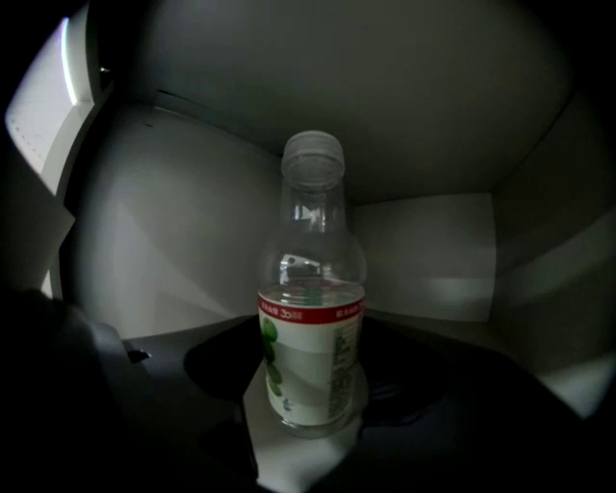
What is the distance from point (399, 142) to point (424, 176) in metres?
0.093

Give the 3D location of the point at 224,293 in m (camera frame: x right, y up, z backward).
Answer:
(-0.069, -0.038, -0.104)

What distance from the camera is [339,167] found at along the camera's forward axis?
7.9cm

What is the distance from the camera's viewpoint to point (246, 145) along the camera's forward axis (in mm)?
117

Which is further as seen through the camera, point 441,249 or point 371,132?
point 441,249

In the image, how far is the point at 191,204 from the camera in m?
0.085

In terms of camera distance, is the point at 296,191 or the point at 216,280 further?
the point at 216,280

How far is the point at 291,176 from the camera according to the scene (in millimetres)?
78

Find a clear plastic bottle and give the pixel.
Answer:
(311,327)

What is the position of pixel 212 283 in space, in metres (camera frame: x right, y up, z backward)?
(-0.075, -0.028, -0.097)

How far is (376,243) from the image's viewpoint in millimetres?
302

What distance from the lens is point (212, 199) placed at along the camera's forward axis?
0.318ft

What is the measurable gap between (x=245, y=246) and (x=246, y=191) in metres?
0.050

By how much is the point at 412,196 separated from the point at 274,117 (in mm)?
271

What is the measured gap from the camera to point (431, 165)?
13.2cm

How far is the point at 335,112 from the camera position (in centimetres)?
8.6

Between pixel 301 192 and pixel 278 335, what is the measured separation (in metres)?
0.073

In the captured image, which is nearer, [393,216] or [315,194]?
[315,194]
